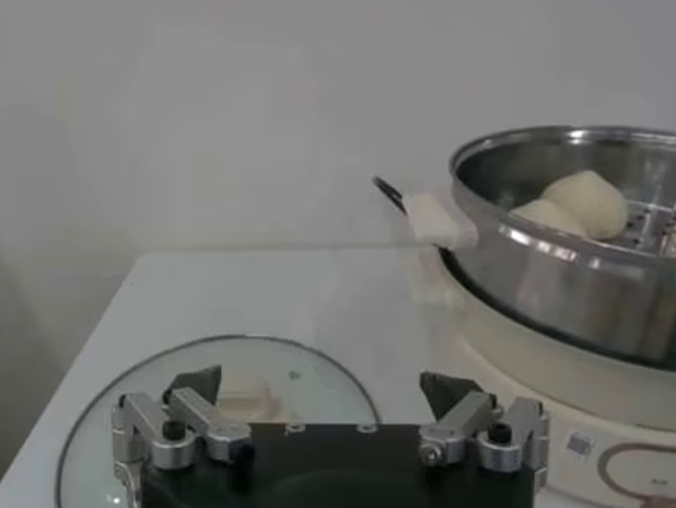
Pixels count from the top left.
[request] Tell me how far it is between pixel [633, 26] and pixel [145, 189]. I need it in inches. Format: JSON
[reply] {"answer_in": 26.1}
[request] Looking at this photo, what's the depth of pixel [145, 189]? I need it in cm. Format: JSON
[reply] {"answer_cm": 69.2}
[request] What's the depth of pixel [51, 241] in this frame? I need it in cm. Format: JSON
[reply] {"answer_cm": 71.6}
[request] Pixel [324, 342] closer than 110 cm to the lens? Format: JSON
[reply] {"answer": true}
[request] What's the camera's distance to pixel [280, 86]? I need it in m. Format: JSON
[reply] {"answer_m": 0.642}
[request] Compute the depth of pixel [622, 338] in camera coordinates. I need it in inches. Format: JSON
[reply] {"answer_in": 13.0}
